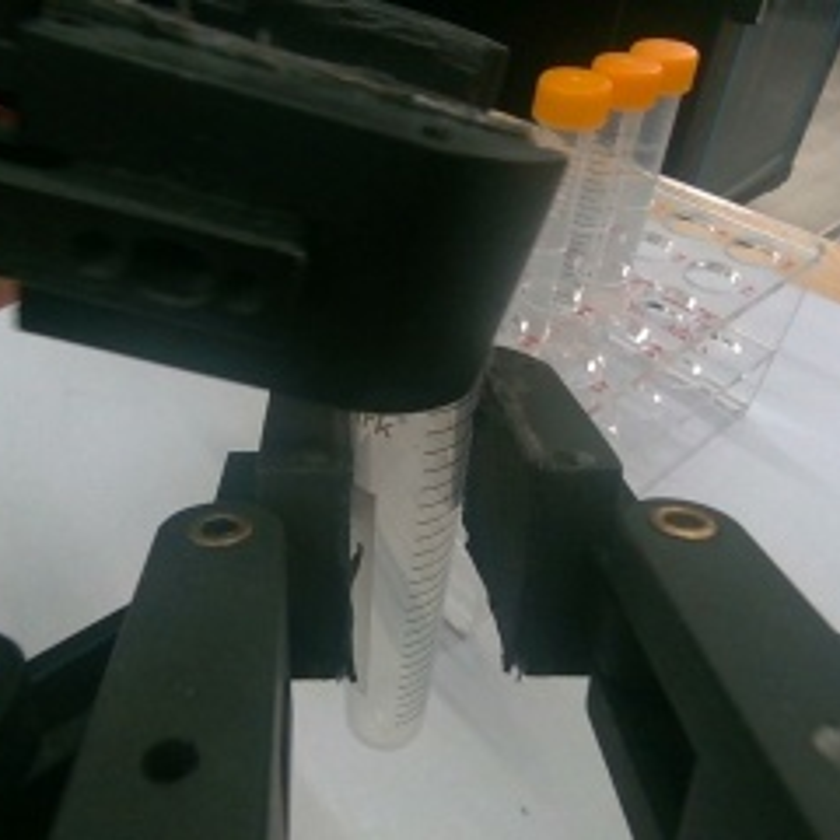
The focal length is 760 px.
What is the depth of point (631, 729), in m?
0.07
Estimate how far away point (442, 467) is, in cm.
8.6
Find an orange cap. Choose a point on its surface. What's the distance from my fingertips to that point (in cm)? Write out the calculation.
Where the fingertips would meet: at (413, 464), depth ~ 11.2 cm
Orange cap: at (572, 92), depth ~ 21.2 cm
Ahead = object depth - fingertip depth = 21.2 - 11.2 = 10.0 cm
Right of the fingertips ~ 5.2 cm
Down from the fingertips ~ -9.8 cm
Straight-line distance = sqrt(ahead**2 + right**2 + down**2) = sqrt(10.0**2 + 5.2**2 + (-9.8)**2) = 14.9 cm
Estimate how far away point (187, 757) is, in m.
0.05
